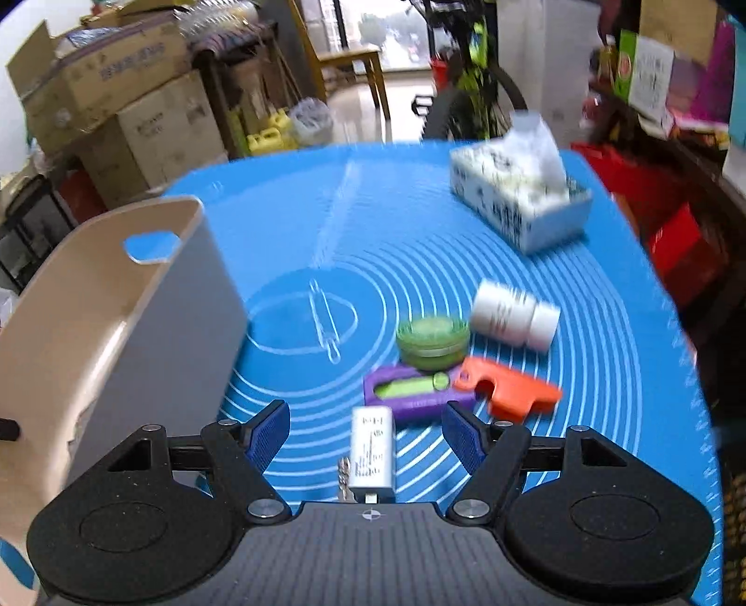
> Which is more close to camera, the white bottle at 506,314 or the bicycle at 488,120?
white bottle
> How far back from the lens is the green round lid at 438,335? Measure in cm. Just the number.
21.9
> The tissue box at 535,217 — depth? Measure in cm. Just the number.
26.3
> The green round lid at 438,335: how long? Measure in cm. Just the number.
4.8
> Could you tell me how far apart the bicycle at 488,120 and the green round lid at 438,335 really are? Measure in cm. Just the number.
75.6
